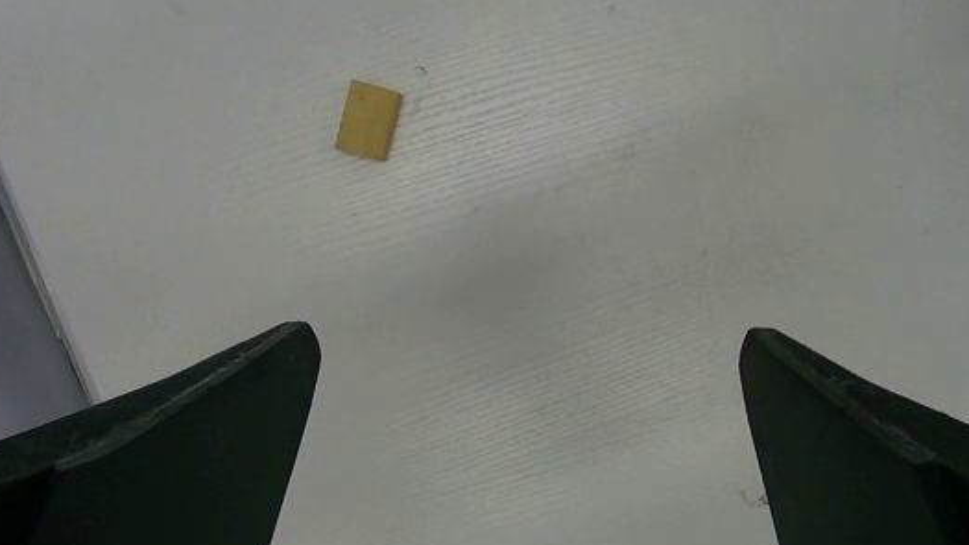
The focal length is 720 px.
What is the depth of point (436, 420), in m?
0.349
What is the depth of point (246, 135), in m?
0.329
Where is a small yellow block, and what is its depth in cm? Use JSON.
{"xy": [371, 108], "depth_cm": 32.1}
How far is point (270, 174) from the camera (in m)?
0.332
